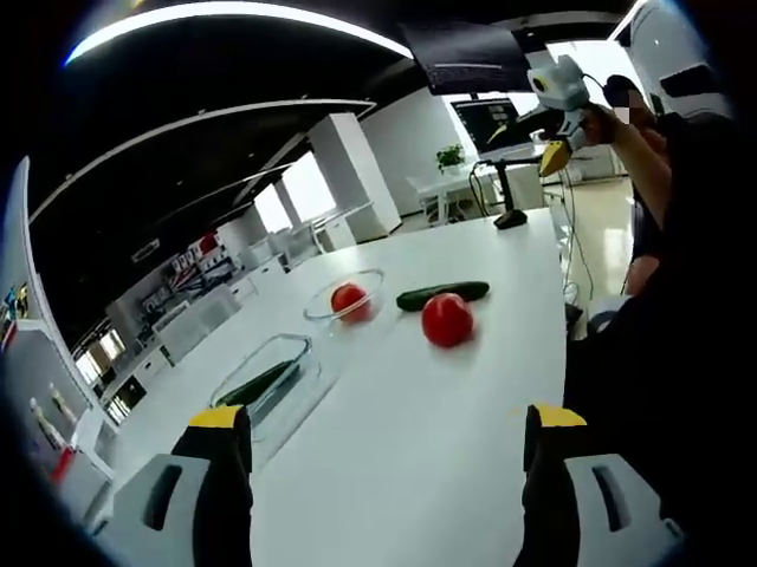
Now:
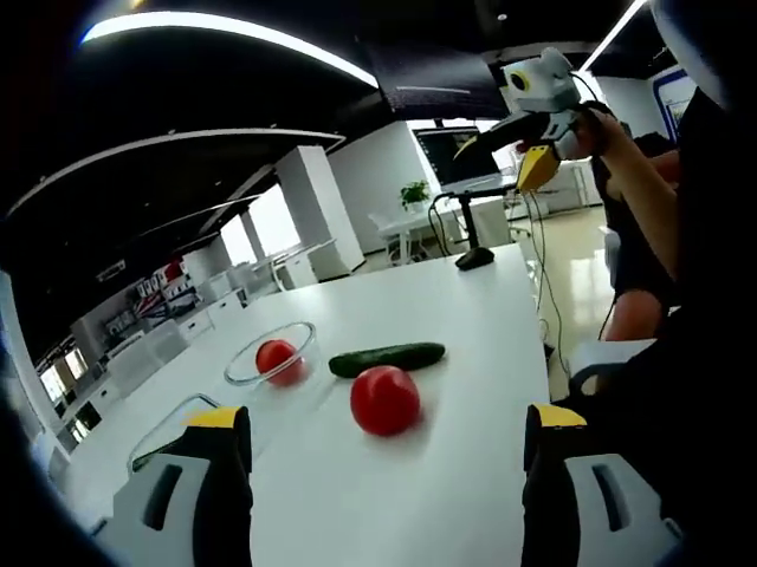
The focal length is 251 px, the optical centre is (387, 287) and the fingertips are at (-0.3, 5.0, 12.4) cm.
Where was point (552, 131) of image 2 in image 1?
[566, 128]
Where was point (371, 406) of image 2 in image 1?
[439, 322]
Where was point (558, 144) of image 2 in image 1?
[570, 139]
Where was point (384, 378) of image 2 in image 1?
[449, 301]
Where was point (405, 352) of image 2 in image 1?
[459, 287]
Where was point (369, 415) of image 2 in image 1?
[437, 329]
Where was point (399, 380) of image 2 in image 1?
[460, 304]
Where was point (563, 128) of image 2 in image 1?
[574, 125]
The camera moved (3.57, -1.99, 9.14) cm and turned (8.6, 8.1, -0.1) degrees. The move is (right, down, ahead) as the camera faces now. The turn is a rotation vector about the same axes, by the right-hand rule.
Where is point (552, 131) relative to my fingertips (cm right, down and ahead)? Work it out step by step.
Match in image 1: (566, 128)
Lens distortion: too large to triangulate
Estimated depth ~ 16.7 cm
Right of the camera ~ 16.1 cm
Down from the camera ~ -15.2 cm
From the fingertips = (right, down, depth) - fingertips = (16.1, -15.2, 16.7) - (-0.3, 5.0, 12.4) = (16.4, -20.2, 4.3) cm
Would closing now pinch that exact spot? no
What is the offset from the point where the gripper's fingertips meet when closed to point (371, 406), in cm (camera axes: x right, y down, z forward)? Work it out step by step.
Match in image 1: (439, 322)
Lens distortion: too large to triangulate
Estimated depth ~ 20.0 cm
Right of the camera ~ -1.3 cm
Down from the camera ~ 10.4 cm
From the fingertips = (right, down, depth) - fingertips = (-1.3, 10.4, 20.0) - (-0.3, 5.0, 12.4) = (-1.0, 5.4, 7.6) cm
Would closing now pinch that exact spot? no
